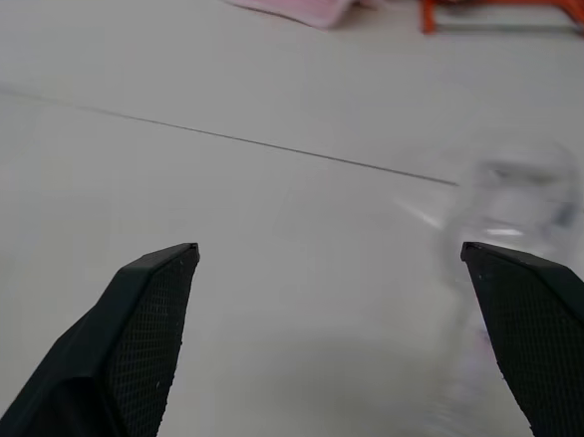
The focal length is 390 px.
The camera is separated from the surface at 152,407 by 7.2 centimetres.
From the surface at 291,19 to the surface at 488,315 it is 42.3 centimetres.
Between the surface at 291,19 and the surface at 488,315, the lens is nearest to the surface at 488,315.
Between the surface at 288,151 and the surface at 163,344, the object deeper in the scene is the surface at 288,151.
